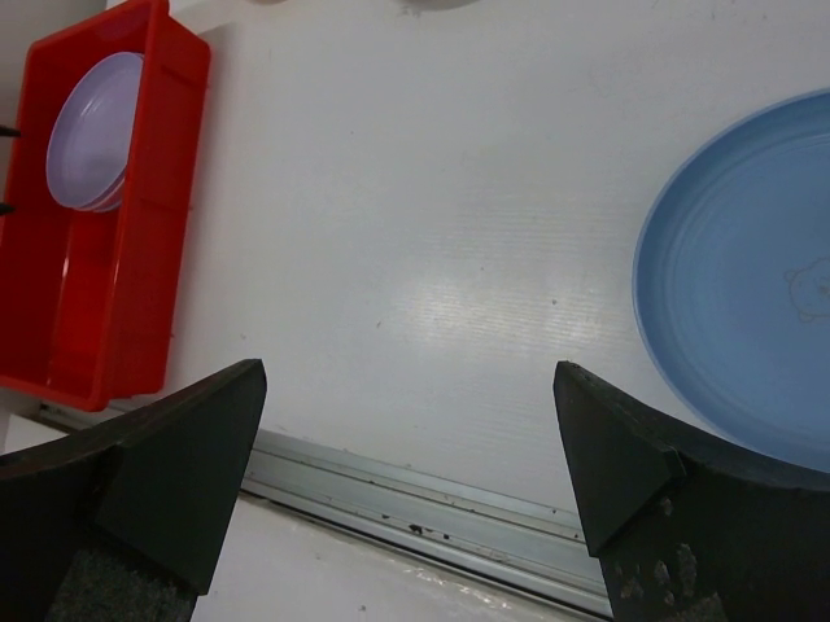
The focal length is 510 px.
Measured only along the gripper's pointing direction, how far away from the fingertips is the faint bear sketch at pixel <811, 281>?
107 mm.

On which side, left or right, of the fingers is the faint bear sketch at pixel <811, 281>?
Right.

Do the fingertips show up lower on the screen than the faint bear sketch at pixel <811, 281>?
Yes.

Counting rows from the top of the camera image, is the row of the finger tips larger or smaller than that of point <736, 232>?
Larger.

